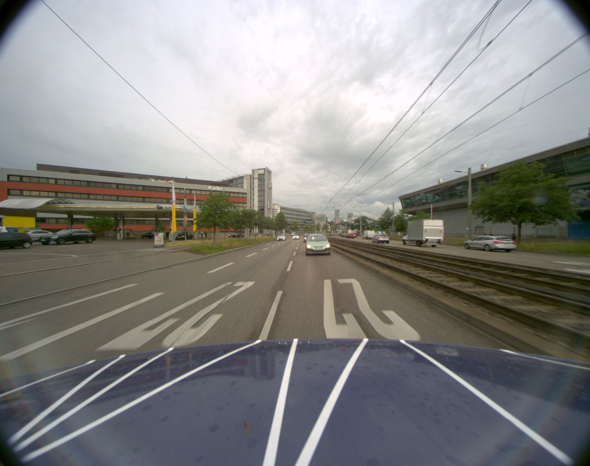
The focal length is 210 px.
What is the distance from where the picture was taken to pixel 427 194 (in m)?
66.4

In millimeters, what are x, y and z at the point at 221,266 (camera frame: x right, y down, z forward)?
(-4153, 1714, 11459)

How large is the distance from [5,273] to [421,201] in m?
82.8

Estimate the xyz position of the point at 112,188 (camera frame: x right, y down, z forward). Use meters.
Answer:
(-60.98, -15.53, 68.68)

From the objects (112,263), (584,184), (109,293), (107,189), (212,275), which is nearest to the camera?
(109,293)

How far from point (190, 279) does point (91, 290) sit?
9.65 ft

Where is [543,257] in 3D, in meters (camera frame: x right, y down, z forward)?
(17.79, 1.60, 14.89)

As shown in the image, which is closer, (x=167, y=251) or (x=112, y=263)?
(x=112, y=263)

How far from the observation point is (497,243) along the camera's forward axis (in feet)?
59.7

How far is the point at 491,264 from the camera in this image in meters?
9.91

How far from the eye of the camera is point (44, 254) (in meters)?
14.9

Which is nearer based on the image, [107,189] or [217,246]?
[217,246]

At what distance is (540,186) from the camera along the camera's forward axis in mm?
21472

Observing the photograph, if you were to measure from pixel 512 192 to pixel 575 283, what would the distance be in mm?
24518

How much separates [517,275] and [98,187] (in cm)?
9525

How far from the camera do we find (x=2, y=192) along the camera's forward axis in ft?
191

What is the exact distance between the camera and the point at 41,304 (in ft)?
17.9

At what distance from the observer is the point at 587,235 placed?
31.9 meters

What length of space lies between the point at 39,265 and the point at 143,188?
252ft

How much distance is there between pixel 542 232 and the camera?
40.1 metres

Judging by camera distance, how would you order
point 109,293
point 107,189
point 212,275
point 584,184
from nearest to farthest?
point 109,293
point 212,275
point 584,184
point 107,189

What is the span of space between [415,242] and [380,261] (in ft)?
59.5
